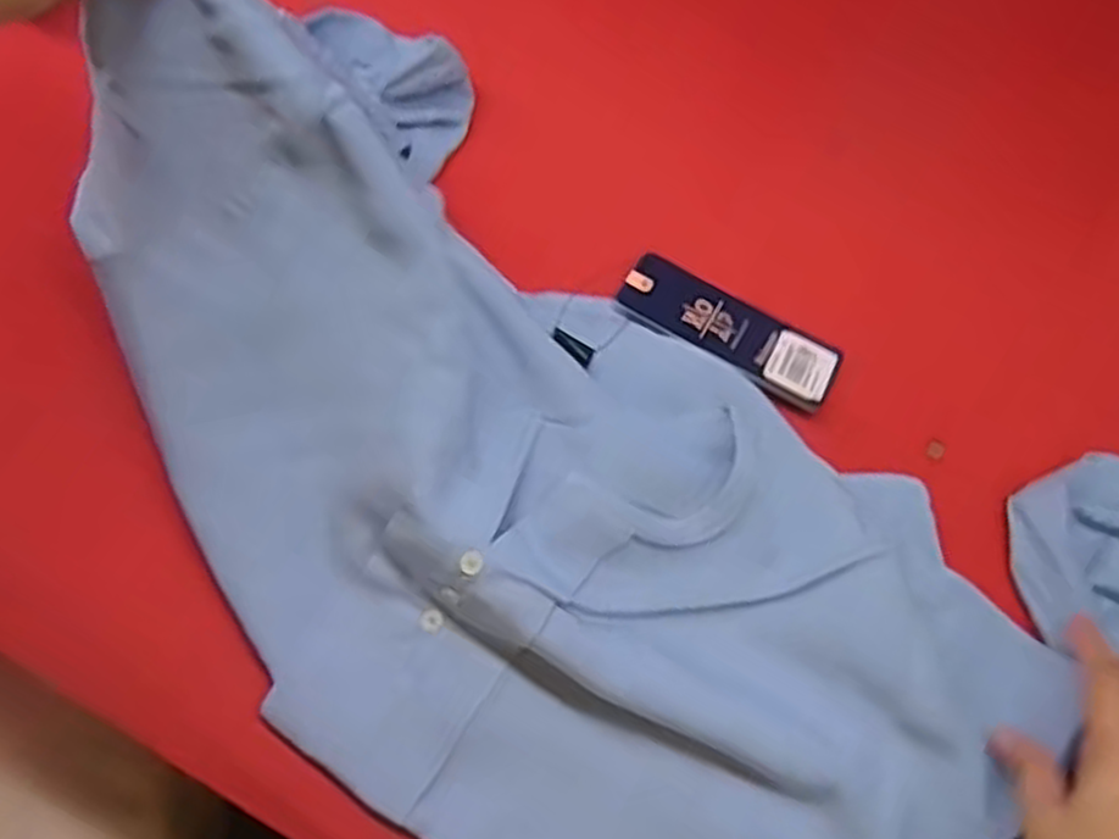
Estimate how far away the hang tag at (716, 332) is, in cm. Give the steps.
Opposite edges: (625, 276), (832, 385)
True span ≈ 12.4 cm
Apparent span = √((832 − 625)² + (385 − 276)²) = 234 px
Focal length ≈ 940 px
Depth = focal length × true span / apparent span = 940 × 12.4 / 234 = 49.8 cm
